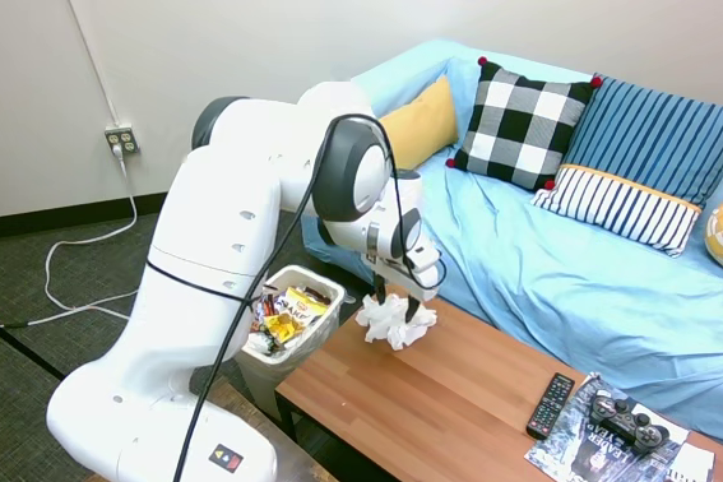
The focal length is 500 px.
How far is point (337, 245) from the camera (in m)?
0.94
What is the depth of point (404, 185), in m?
0.90
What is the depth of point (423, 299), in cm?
102.2
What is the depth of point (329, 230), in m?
0.91
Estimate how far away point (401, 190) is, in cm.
90.0
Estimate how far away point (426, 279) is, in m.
0.99
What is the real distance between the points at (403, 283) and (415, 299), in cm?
4.3
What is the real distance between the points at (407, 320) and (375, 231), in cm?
30.1
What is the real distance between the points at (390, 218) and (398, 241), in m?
0.04
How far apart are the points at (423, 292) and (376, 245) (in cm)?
17.6
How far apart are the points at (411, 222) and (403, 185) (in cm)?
7.5
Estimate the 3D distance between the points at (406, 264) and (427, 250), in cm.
5.2
